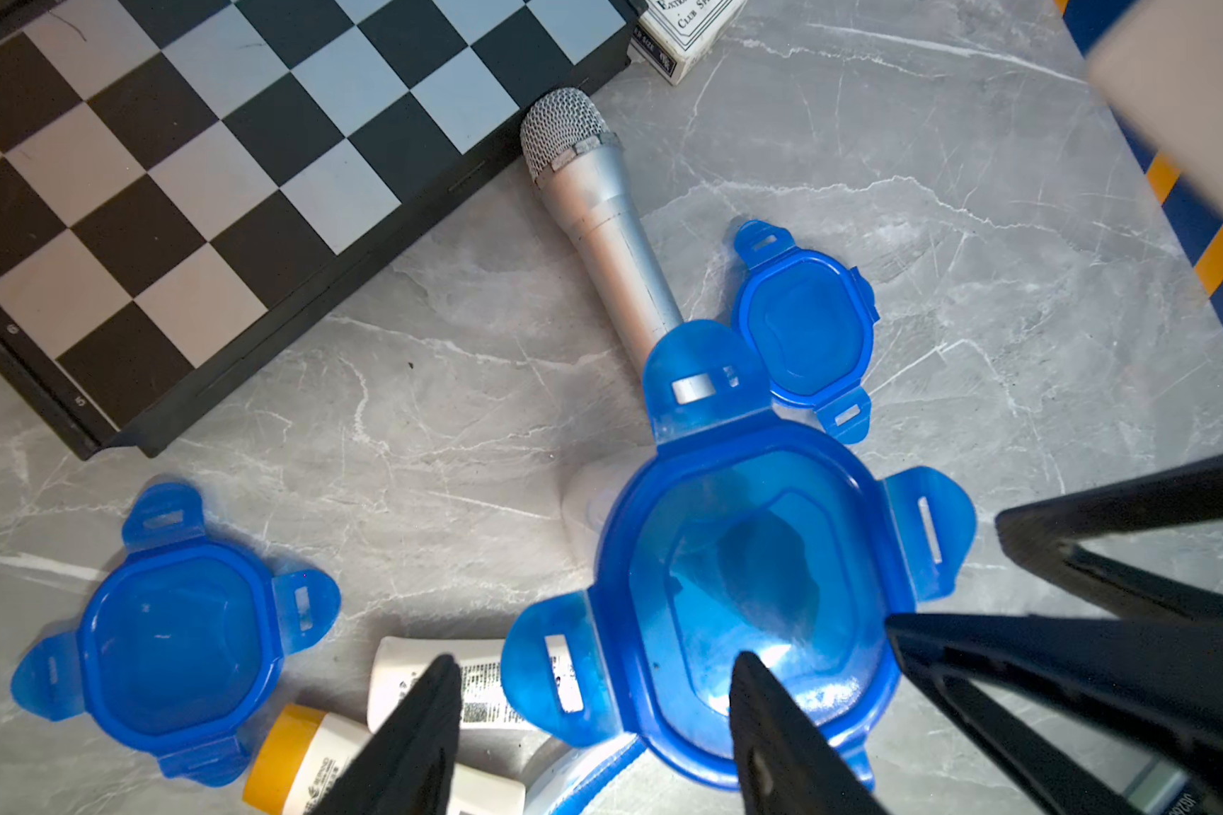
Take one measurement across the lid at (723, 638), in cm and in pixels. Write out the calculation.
Physical size: about 8.3 cm
Opposite edges: (663, 758), (826, 436)
Size in pixels = sqrt((826 - 663)^2 + (758 - 436)^2) = 361 px
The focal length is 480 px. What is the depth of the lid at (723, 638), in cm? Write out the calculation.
Depth = focal length * physical size / size in pixels = 480 * 8.3 / 361 = 11.0 cm
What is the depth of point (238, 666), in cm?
21.3
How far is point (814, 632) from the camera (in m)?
0.12
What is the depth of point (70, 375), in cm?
18.8
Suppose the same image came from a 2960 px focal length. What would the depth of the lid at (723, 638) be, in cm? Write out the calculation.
Depth = focal length * physical size / size in pixels = 2960 * 8.3 / 361 = 68.1 cm
